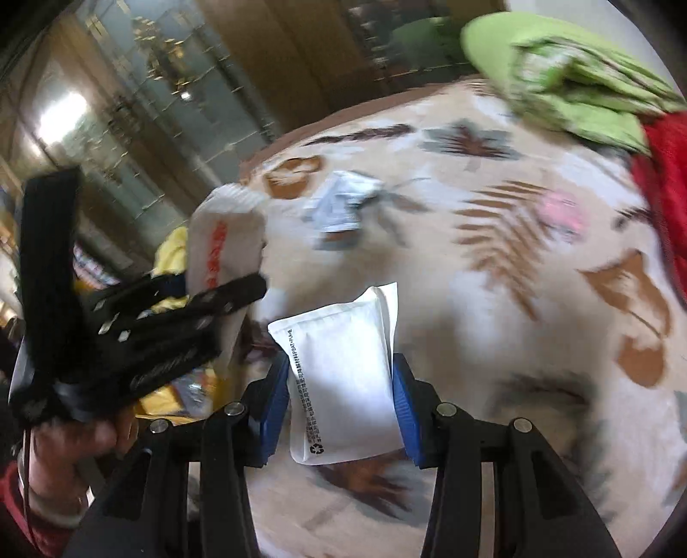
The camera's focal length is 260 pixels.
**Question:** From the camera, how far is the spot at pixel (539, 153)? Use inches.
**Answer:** The spot at pixel (539, 153) sits about 9.2 in away.

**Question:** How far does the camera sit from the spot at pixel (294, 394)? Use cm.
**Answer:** It's roughly 11.4 cm from the lens.

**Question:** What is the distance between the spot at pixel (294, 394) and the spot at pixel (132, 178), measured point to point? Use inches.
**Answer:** 64.4 in or so.

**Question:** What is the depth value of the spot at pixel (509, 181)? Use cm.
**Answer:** The depth is 23.8 cm.

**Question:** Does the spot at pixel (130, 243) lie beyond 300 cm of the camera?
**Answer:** no

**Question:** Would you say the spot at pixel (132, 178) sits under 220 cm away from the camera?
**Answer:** yes

